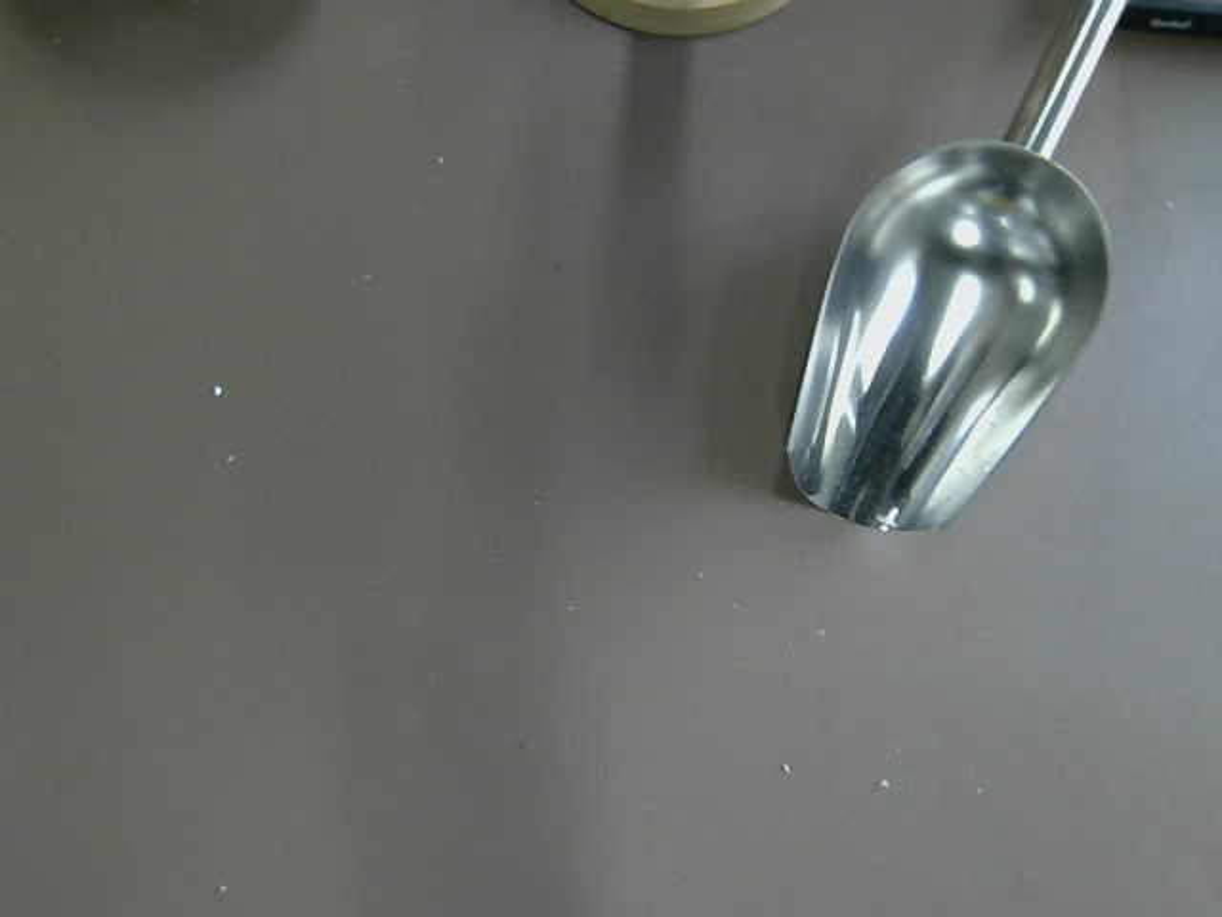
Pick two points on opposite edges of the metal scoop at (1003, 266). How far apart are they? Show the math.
Real span ≈ 9.8 cm
Edges: (855, 210), (1105, 306)
Span in pixels = √((1105 − 855)² + (306 − 210)²) = 268 px
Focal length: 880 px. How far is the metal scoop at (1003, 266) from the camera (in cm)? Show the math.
Distance from the camera = focal length × real span / span in pixels = 880 × 9.8 / 268 = 32.2 cm
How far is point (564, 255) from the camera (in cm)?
36.2
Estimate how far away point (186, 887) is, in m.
0.349
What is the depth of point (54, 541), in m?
0.356
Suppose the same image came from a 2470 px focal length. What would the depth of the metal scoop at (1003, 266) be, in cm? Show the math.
Distance from the camera = focal length × real span / span in pixels = 2470 × 9.8 / 268 = 90.3 cm
